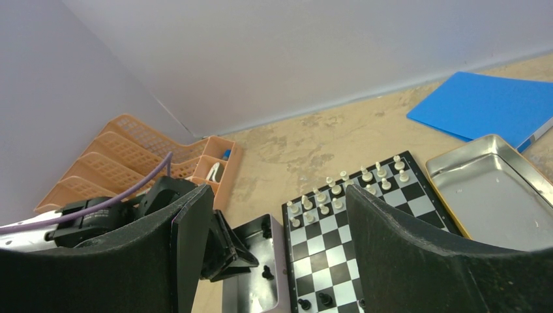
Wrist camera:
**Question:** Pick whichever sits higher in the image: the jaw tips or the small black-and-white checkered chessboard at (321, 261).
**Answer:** The jaw tips

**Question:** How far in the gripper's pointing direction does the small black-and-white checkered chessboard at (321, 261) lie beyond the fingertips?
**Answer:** 3.4 inches

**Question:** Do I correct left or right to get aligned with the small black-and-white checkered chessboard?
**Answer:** Right

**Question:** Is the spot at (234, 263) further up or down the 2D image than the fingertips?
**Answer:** Down

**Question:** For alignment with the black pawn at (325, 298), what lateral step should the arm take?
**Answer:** 2.7 inches right

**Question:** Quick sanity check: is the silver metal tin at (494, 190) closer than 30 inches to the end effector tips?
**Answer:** Yep

